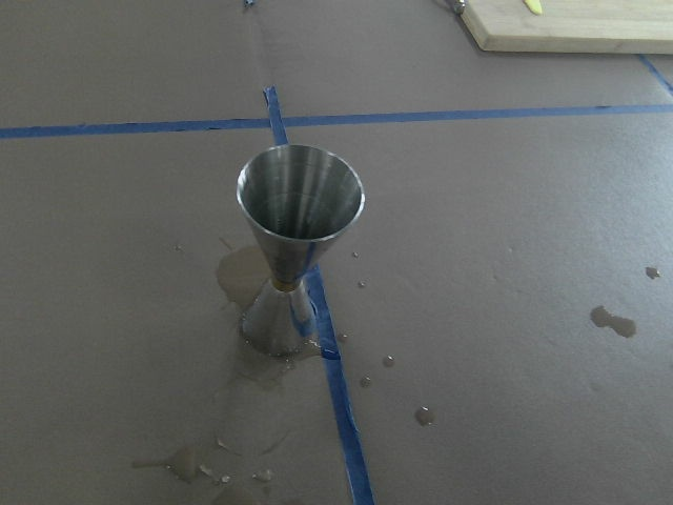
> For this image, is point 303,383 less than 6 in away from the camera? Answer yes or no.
no
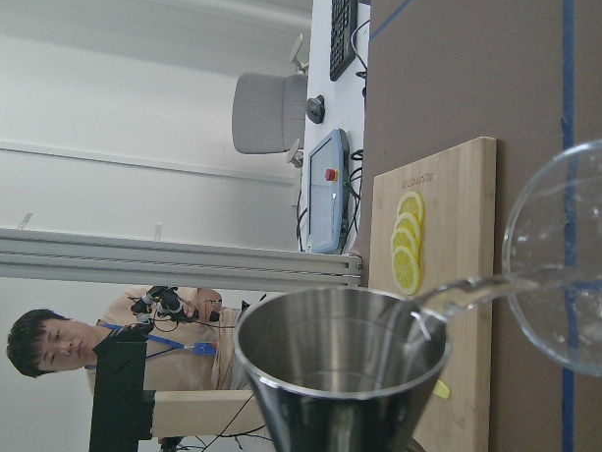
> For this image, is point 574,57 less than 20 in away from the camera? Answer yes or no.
yes
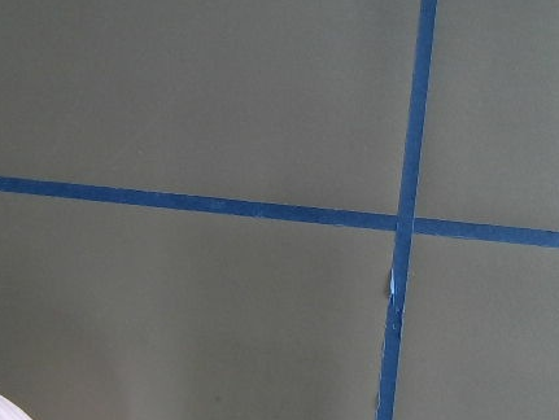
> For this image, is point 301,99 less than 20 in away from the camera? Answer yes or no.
yes
